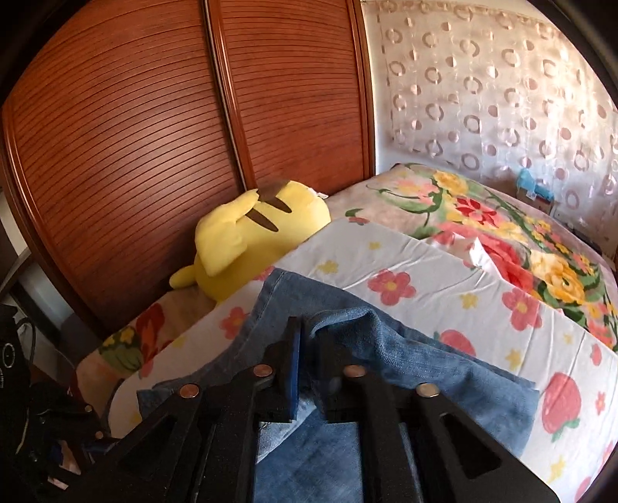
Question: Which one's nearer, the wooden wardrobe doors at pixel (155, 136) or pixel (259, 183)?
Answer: The wooden wardrobe doors at pixel (155, 136).

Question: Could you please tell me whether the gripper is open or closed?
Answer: The gripper looks closed or nearly closed, with its fingers together over the fabric.

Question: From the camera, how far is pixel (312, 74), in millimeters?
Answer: 653 millimetres.

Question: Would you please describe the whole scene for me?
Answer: A dark gripper reaches over a piece of blue denim-like fabric lying on a bed with a white sheet printed with flowers and strawberries. Behind it are a yellow plush toy with brown stripes and bedding with a large floral pattern. Reddish-brown wooden doors with horizontal grooves stand on the left, and a sheer curtain with a circle pattern hangs at the upper right.

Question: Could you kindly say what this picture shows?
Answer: The picture shows a black gripper over blue denim-like fabric on a bed with patterned bedding, with a yellow plush toy and wooden doors behind it.

